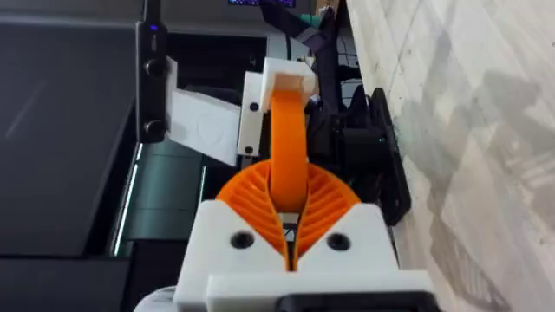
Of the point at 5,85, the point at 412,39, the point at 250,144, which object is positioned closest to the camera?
the point at 250,144

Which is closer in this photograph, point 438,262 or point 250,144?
point 250,144

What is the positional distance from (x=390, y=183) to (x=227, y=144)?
0.746 ft

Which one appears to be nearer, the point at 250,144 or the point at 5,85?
the point at 250,144

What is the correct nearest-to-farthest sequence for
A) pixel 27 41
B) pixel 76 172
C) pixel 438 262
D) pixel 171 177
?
pixel 438 262, pixel 76 172, pixel 27 41, pixel 171 177

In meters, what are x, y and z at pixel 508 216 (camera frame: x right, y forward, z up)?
(0.162, 0.226, -0.046)

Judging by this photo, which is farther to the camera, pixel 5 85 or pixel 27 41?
pixel 27 41

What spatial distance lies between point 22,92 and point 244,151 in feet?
8.795

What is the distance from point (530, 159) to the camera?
0.210 m

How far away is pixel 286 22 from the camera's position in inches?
40.44

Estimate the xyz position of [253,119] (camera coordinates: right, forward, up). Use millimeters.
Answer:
(-24, 273, 28)

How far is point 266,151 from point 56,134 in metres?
2.347

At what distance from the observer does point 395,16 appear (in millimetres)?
463

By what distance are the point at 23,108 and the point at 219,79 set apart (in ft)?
4.804

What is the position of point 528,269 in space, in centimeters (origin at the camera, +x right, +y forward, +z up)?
(16.1, 20.6, -7.7)

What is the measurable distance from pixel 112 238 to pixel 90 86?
1132 mm

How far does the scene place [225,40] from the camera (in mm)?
2982

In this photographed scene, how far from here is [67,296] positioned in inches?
61.52

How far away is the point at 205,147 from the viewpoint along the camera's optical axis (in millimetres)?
328

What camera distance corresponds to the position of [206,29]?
294.9cm

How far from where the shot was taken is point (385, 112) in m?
0.461

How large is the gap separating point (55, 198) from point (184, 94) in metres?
2.021

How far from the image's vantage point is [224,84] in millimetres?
2922
